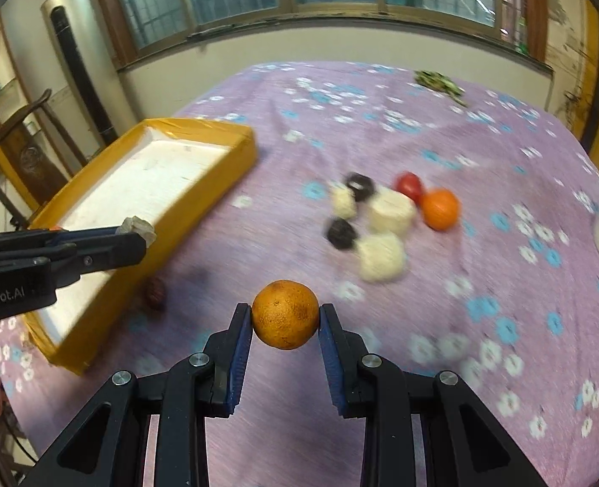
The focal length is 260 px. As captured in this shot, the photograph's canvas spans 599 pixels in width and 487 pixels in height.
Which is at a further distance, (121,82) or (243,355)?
(121,82)

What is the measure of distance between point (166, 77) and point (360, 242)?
1.823 m

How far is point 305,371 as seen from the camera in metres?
0.148

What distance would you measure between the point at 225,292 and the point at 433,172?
23.7 centimetres

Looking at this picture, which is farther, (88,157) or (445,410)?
(88,157)

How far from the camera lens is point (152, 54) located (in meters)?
1.186

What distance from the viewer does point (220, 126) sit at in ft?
0.953

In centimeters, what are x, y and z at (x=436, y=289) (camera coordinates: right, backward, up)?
(10.1, -17.1, -3.3)

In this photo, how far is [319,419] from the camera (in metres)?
0.128

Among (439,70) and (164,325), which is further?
(439,70)

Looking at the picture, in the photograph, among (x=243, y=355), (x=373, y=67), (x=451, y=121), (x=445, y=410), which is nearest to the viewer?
(x=445, y=410)

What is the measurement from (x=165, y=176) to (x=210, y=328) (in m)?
0.220

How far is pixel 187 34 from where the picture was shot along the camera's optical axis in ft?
3.691

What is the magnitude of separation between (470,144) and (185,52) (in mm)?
1607

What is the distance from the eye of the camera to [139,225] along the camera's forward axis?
132mm

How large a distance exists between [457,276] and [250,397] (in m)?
0.170

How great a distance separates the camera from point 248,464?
0.364ft

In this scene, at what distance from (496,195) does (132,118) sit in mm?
2090

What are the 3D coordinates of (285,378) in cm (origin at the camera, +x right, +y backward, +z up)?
(-0.7, -14.6, -8.3)

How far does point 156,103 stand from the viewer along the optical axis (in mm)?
1495

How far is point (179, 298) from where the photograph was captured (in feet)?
0.618

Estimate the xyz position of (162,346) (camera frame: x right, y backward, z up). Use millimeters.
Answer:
(-100, -164, -77)

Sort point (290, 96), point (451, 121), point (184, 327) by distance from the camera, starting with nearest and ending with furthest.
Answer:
point (184, 327) < point (451, 121) < point (290, 96)
